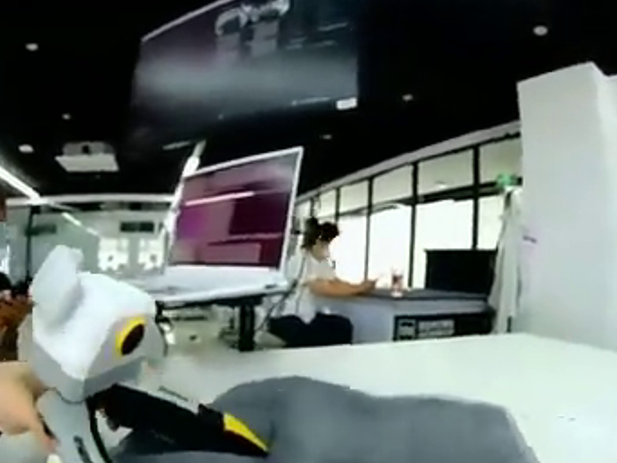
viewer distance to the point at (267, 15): 69.3 cm
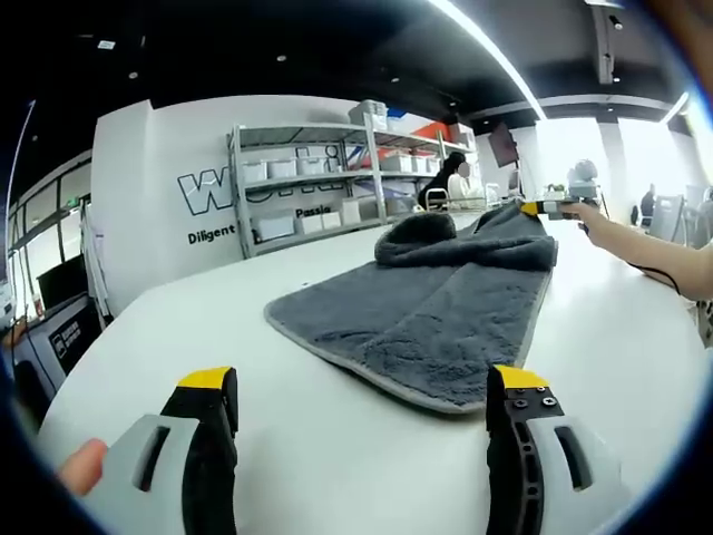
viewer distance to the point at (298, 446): 10.5 cm
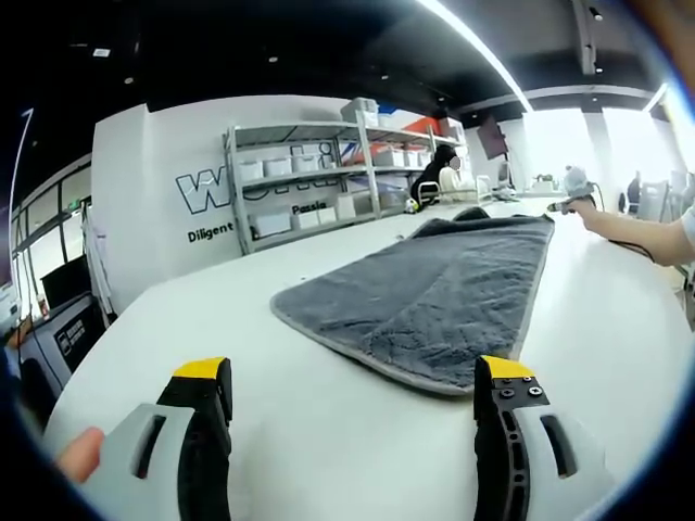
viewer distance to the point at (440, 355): 13.9 cm
